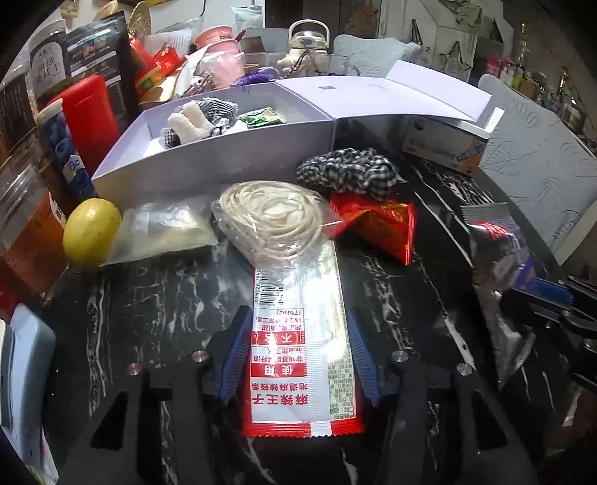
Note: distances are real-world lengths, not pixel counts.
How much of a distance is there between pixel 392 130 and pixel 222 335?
28.9 centimetres

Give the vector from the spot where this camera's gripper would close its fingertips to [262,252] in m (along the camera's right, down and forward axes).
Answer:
(-0.020, -0.035, 0.004)

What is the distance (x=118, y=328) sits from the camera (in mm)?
115

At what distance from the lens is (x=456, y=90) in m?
0.214

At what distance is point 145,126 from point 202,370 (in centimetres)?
36.7

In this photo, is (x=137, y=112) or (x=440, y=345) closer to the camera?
(x=440, y=345)

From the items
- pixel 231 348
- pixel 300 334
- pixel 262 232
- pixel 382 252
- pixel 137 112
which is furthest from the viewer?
pixel 137 112

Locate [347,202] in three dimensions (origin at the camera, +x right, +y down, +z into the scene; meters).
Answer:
(0.035, -0.035, 0.154)

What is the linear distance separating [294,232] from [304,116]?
16.5 cm

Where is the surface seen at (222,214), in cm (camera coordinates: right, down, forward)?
(-5.1, -2.6, 14.8)

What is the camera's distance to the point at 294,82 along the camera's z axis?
0.903 feet

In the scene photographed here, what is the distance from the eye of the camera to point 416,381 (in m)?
0.060

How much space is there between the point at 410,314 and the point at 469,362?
0.187 feet

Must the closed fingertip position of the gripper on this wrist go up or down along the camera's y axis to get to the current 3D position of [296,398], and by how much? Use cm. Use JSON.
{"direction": "down", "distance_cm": 3.5}

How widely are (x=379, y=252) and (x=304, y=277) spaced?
0.063 m

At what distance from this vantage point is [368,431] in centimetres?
8.7

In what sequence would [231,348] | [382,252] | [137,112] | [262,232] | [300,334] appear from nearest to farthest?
[231,348] < [300,334] < [262,232] < [382,252] < [137,112]

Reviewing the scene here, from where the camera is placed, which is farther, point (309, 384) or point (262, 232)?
point (262, 232)

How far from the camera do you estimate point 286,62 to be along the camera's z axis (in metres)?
0.392

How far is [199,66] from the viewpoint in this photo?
0.271 metres

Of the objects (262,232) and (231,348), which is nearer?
(231,348)

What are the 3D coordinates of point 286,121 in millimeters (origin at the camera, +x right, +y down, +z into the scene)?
(-15, -184, 285)

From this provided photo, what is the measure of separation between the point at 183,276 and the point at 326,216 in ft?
0.350

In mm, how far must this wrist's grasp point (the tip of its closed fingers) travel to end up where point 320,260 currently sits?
34

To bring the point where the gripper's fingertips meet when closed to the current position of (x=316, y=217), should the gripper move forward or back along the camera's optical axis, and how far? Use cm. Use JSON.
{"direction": "forward", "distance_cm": 2.0}

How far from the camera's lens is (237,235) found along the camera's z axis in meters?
0.140

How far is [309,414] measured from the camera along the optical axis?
0.089 m
